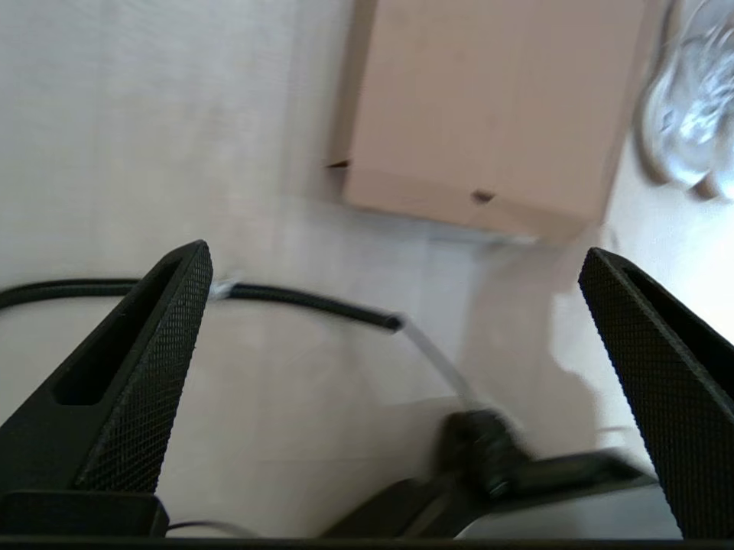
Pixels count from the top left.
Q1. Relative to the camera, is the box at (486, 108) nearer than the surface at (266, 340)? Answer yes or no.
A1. Yes.

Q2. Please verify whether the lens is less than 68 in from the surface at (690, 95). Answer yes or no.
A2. Yes.

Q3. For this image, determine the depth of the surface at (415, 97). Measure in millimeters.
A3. 519 mm.

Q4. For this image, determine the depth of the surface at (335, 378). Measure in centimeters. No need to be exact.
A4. 68 cm.

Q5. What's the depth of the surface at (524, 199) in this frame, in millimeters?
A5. 572 mm.

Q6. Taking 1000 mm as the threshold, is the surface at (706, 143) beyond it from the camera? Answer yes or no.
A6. No.

